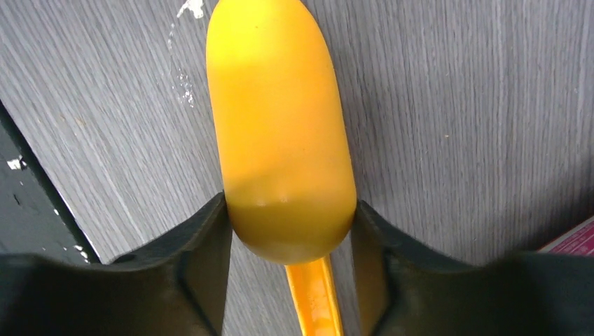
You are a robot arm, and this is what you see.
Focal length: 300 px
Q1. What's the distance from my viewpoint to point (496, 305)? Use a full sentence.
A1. Seen from the camera, point (496, 305) lies at a depth of 1.7 in.

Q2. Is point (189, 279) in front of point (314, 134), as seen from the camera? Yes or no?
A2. Yes.

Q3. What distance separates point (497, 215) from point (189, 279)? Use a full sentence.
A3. Measured in 3D, the distance from point (497, 215) to point (189, 279) is 6.5 in.

